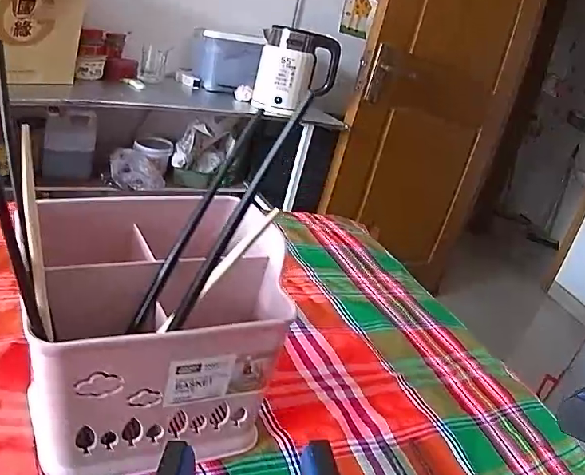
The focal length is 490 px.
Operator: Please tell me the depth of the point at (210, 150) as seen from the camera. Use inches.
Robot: 62.2 in
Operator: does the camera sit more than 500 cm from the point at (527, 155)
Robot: no
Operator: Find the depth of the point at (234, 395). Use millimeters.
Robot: 279 mm
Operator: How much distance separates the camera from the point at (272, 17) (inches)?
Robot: 63.2 in
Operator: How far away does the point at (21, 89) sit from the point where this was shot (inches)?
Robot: 42.2 in
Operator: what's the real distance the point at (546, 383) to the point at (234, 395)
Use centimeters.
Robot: 153.2 cm
